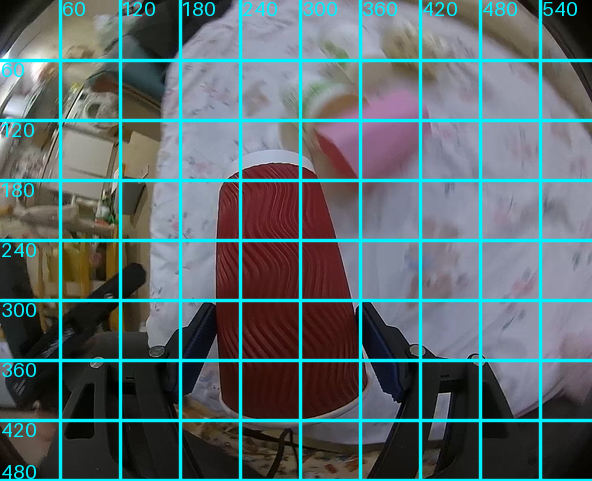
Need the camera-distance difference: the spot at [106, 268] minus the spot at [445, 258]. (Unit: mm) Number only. 1031
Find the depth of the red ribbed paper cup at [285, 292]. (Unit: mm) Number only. 87
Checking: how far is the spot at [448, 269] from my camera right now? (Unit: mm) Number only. 154
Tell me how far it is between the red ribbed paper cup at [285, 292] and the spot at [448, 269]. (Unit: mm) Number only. 150
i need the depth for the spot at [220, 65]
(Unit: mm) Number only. 329
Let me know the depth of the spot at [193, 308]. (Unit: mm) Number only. 262
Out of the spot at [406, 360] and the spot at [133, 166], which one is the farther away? spot at [133, 166]
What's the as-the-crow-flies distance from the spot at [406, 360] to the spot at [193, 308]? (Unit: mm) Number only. 256
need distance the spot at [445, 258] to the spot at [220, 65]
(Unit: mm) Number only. 482
